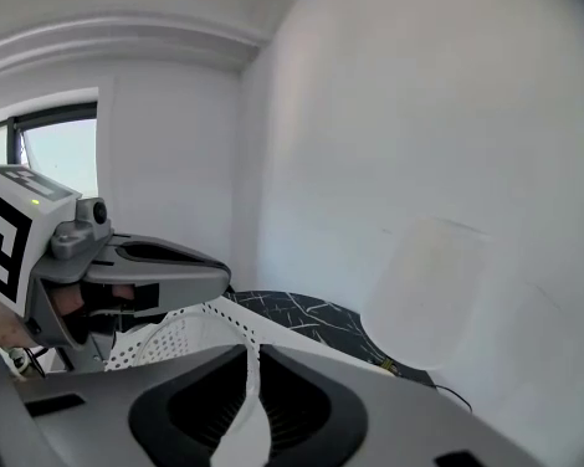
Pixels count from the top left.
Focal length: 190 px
Estimate the distance from the camera to the point at (x=208, y=283). Measure in millimetres. Just the number. 126
Ranking the point at (x=144, y=286) and the point at (x=317, y=169) by distance from the camera, which comes out farther? point at (x=317, y=169)
Estimate the distance from the camera to the point at (x=317, y=311). Measure in millimetres. Just the number. 606
Would you say the point at (x=184, y=149) sits under 500 mm away from the camera? (Y/N) N.
In this picture, how far from the camera is the point at (x=314, y=282) (millimetres)? Just the number. 815
Check: the point at (x=216, y=286) nearer than 300 mm to camera? (Y/N) Y.
